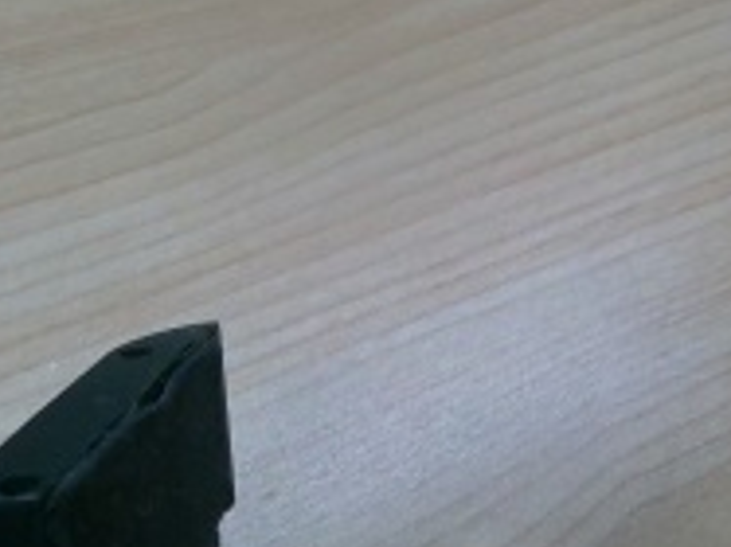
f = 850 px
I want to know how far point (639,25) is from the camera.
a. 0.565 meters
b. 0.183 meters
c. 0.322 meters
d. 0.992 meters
b.
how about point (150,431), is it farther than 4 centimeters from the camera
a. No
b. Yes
b.
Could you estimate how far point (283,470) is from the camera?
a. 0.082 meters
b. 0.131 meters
b.
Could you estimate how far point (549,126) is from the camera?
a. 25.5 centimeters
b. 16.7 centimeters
b.
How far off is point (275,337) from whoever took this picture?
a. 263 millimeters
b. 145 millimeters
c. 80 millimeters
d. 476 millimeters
b.
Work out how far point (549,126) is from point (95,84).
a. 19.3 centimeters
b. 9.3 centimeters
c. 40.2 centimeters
b.
